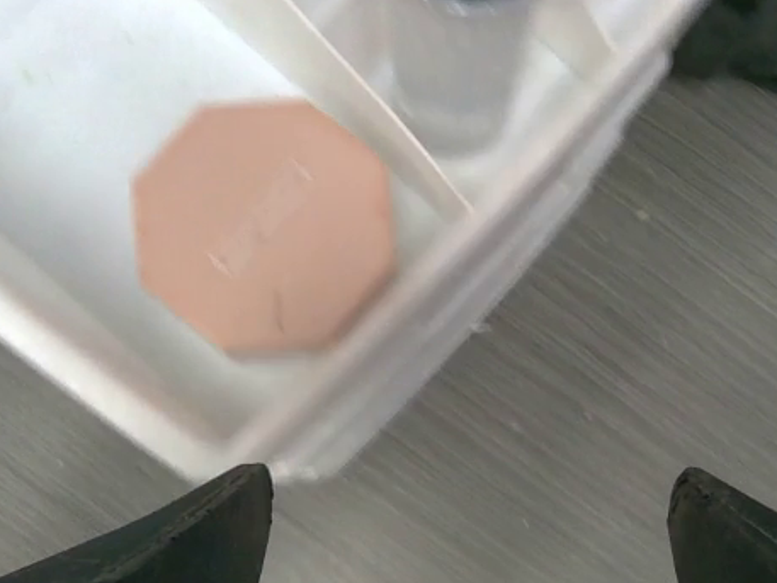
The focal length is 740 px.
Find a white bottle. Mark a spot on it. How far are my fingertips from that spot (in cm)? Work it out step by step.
Where the fingertips would meet: at (464, 482), depth ≈ 14.9 cm
White bottle: at (459, 17), depth ≈ 16.8 cm
Ahead = object depth − fingertip depth = 16.8 − 14.9 = 1.9 cm
Right of the fingertips ≈ -0.1 cm
Down from the fingertips ≈ -10.4 cm
Total distance = √(ahead² + right² + down²) = √(1.9² + (-0.1)² + (-10.4)²) = 10.6 cm
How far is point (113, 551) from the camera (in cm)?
9.7
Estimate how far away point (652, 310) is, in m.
0.430
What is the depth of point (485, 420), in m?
0.416
